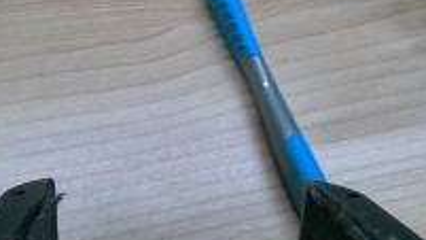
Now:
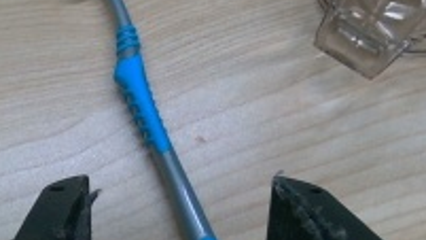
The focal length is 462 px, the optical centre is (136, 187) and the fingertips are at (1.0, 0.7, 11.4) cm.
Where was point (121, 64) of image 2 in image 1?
out of view
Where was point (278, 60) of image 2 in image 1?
out of view
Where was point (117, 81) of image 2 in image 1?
out of view
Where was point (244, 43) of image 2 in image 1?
out of view
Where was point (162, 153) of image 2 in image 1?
[251, 58]
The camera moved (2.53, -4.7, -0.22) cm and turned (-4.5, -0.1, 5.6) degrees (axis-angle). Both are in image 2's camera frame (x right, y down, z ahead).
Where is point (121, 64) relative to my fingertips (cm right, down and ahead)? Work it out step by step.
In image 1: out of view, so can't triangulate
Depth ≈ 15.9 cm
Right of the camera = (x - centre x) * depth / focal length = (121 - 136) * 15.9 / 462 = -0.5 cm
Down from the camera = (y - centre y) * depth / focal length = (64 - 187) * 15.9 / 462 = -4.2 cm
Offset = (right, down, depth) - fingertips = (-0.5, -4.2, 15.9) - (1.0, 0.7, 11.4) = (-1.5, -4.9, 4.5) cm
Between the fingers? no
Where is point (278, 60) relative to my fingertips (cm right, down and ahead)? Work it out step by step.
In image 1: out of view, so can't triangulate
Depth ≈ 17.2 cm
Right of the camera = (x - centre x) * depth / focal length = (278 - 136) * 17.2 / 462 = 5.3 cm
Down from the camera = (y - centre y) * depth / focal length = (60 - 187) * 17.2 / 462 = -4.7 cm
Offset = (right, down, depth) - fingertips = (5.3, -4.7, 17.2) - (1.0, 0.7, 11.4) = (4.3, -5.4, 5.8) cm
Between the fingers? no
